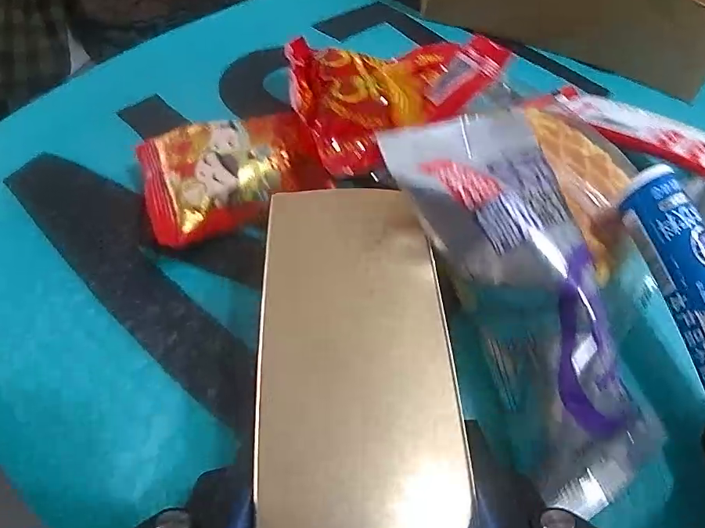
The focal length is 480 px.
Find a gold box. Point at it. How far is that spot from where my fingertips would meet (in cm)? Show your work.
Where the fingertips would meet: at (359, 430), depth ≈ 13.1 cm
Gold box: at (361, 371), depth ≈ 10.3 cm
Forward = object depth - fingertip depth = 10.3 - 13.1 = -2.8 cm
Right of the fingertips ≈ 0.1 cm
Down from the fingertips ≈ -2.1 cm
Distance = sqrt(forward^2 + right^2 + down^2) = sqrt((-2.8)^2 + 0.1^2 + (-2.1)^2) = 3.5 cm
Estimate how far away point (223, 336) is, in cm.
14.4
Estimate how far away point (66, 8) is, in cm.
49.2
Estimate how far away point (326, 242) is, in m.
0.124
